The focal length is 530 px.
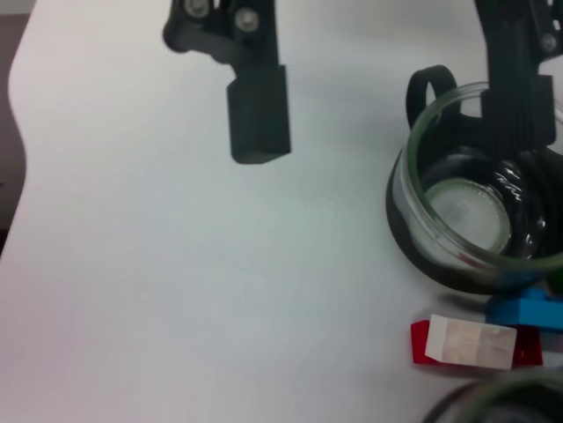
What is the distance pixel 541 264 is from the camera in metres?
0.181

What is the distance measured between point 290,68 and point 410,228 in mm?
108

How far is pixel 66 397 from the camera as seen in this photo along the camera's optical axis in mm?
201

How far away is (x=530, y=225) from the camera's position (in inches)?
8.80

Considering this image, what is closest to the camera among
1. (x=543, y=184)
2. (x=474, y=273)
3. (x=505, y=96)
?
(x=505, y=96)

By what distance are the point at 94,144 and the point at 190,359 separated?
10.6 cm

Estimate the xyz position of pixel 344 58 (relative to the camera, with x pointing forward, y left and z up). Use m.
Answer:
(0.265, -0.028, 0.077)

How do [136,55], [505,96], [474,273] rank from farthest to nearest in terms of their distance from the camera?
[136,55] → [474,273] → [505,96]

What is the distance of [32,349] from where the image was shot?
207 millimetres

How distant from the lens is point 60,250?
222mm

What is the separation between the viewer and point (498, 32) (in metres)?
0.142

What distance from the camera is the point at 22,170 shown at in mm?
240

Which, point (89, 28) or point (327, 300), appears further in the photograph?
point (89, 28)

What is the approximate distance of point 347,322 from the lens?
21.6 cm

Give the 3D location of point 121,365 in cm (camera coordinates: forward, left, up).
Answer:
(20.6, 6.3, -5.8)

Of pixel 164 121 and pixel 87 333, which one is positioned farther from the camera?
pixel 164 121

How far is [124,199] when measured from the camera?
23.2 centimetres

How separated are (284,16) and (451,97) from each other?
11.1cm

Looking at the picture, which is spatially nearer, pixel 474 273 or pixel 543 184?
pixel 474 273

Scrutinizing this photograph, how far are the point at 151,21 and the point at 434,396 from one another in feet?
0.709

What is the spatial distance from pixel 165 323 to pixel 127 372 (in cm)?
2.2

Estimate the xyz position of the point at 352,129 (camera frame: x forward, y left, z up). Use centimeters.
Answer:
(25.0, -3.1, 4.0)

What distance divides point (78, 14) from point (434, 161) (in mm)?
187
